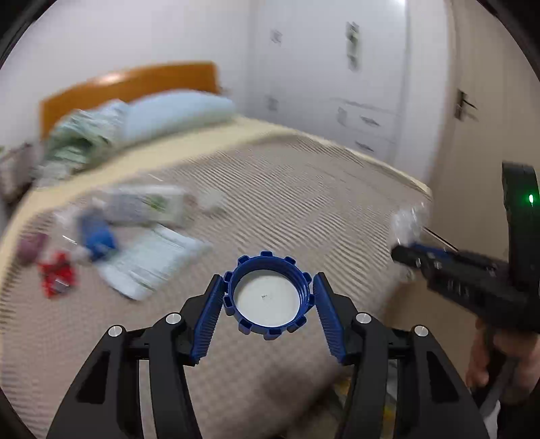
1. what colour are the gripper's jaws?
the gripper's jaws are black.
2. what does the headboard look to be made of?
wood, by the look of it
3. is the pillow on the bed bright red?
no, it's light blue
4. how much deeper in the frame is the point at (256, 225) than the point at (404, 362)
35.7 centimetres
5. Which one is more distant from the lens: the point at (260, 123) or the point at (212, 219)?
the point at (260, 123)
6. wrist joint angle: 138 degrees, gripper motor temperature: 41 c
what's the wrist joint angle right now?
the wrist joint is at 138 degrees.
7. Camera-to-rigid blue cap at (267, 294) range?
11.6 centimetres
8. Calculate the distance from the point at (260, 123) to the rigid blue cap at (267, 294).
147.6 centimetres
